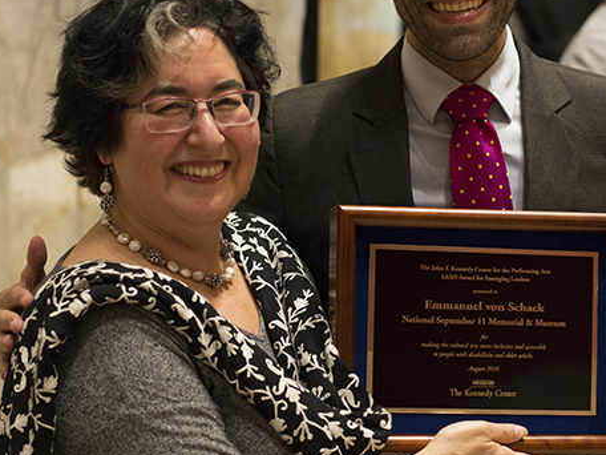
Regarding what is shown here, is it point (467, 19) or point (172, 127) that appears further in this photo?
point (467, 19)

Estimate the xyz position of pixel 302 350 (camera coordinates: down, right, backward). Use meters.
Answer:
(0.17, 0.00, -1.63)

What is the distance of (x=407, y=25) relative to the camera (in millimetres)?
1966

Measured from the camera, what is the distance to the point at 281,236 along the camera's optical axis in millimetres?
1831

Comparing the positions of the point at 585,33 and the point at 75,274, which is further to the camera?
the point at 585,33

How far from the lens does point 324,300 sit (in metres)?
1.91

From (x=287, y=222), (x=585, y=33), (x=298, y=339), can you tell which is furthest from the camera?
(x=585, y=33)

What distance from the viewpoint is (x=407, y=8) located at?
1929 mm

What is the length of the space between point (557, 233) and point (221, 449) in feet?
1.98

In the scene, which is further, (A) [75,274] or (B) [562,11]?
(B) [562,11]

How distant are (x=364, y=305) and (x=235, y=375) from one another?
11.6 inches

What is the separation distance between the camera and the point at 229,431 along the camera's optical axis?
1500 mm

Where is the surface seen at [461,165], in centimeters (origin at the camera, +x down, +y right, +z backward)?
(-10, 27, -192)

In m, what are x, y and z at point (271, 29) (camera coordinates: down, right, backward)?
(-0.95, -0.15, -5.57)

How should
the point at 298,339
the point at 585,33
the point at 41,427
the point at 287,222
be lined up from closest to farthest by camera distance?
the point at 41,427 < the point at 298,339 < the point at 287,222 < the point at 585,33

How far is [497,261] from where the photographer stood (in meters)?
1.70

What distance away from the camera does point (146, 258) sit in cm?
158

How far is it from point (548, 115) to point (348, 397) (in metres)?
0.66

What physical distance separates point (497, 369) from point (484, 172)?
0.36 metres

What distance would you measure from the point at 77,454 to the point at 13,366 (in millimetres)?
139

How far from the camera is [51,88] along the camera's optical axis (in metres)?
3.28

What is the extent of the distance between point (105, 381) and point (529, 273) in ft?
2.16

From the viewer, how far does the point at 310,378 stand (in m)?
1.59
